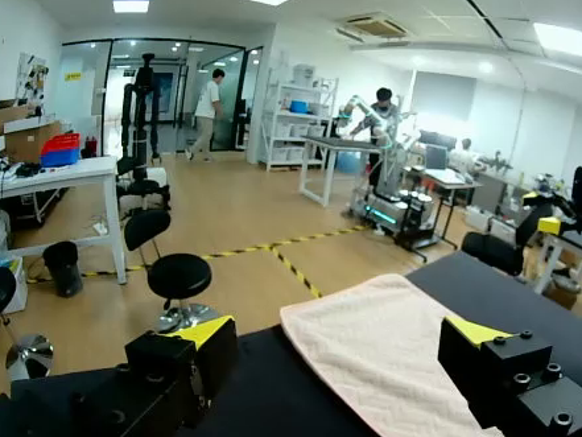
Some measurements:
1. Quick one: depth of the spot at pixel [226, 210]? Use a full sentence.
The z-distance from the camera to the spot at pixel [226, 210] is 2.622 m.
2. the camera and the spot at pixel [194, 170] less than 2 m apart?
No.
